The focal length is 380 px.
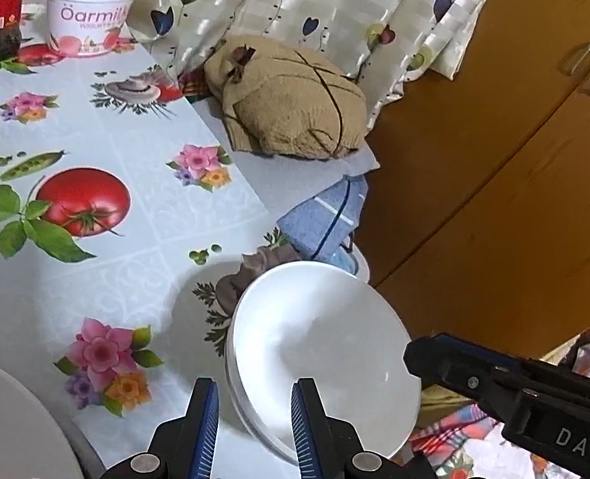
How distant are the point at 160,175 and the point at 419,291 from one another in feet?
2.710

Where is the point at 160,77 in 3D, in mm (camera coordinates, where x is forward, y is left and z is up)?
(365, 137, 179)

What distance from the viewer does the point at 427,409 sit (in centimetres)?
78.1

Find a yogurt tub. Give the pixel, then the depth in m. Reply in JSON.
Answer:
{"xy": [91, 16], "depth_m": 0.312}

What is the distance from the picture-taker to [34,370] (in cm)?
15.4

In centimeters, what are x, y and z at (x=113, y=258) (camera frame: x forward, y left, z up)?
(21.9, 11.3, -1.0)

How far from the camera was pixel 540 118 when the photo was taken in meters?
0.653

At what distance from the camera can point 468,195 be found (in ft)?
2.677

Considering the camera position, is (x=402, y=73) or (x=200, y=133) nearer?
(x=200, y=133)

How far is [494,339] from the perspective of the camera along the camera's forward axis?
827 millimetres

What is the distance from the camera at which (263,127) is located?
21.93 inches

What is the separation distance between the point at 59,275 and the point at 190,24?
516 mm

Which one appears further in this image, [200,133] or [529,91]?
[529,91]

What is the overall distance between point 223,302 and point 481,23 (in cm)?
84.2

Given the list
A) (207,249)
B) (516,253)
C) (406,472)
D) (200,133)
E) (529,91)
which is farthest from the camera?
(516,253)

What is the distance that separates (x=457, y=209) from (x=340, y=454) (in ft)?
2.826

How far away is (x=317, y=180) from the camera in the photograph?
2.146 ft

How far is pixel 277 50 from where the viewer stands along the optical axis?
1.980ft
